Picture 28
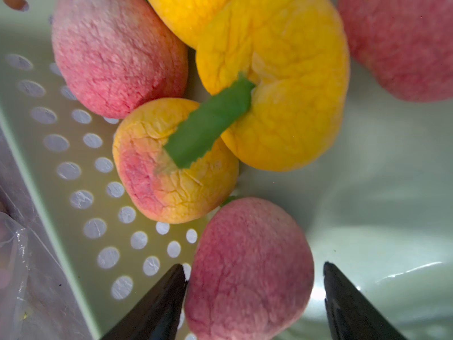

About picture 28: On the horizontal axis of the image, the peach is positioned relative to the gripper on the left.
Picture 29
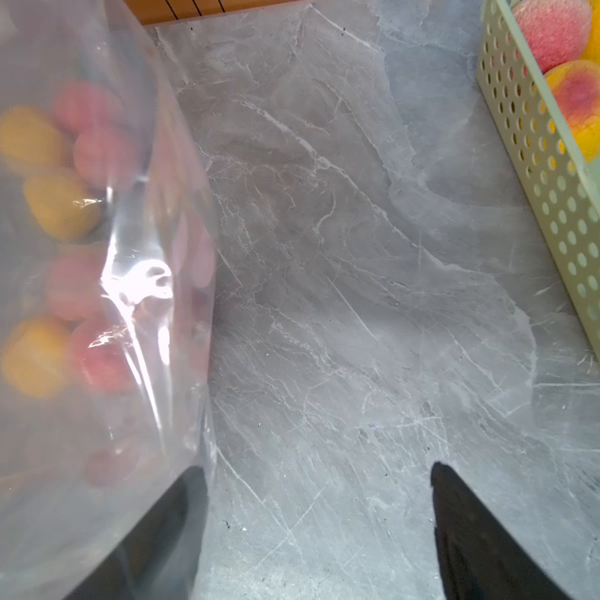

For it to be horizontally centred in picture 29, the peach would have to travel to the left.
